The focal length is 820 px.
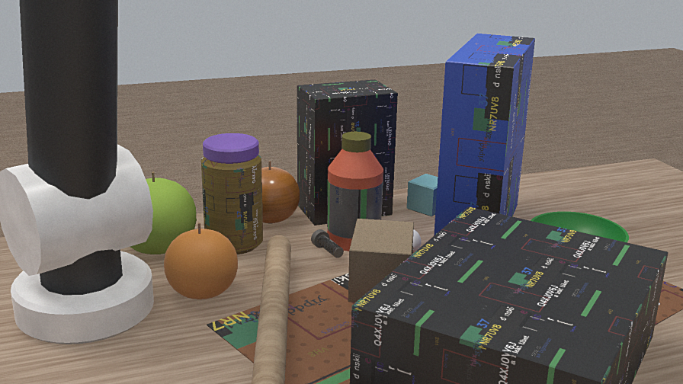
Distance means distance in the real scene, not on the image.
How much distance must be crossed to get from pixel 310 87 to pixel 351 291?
0.872 feet

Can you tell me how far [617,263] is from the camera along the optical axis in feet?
2.16

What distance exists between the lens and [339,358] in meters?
0.67

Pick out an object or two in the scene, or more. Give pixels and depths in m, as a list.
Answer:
- bolt [326, 243]: 0.848 m
- box [325, 132]: 0.884 m
- cube [422, 194]: 0.949 m
- jar [233, 189]: 0.815 m

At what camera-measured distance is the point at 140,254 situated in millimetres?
846

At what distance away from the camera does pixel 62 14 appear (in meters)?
0.58

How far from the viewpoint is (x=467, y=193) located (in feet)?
2.73

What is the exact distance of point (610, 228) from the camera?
88.0 cm

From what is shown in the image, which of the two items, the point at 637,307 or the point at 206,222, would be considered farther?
the point at 206,222

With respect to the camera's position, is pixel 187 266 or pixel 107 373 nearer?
pixel 107 373

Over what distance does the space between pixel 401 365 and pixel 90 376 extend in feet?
0.82

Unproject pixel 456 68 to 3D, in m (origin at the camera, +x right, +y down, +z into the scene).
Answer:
(0.111, -0.120, 0.792)

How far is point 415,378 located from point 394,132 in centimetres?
39.0

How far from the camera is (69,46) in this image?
1.947 ft

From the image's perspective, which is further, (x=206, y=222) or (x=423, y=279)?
(x=206, y=222)

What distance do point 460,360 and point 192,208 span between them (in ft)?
1.24

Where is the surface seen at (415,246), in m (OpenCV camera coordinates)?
(0.076, 0.056, 0.838)

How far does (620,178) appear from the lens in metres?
1.08
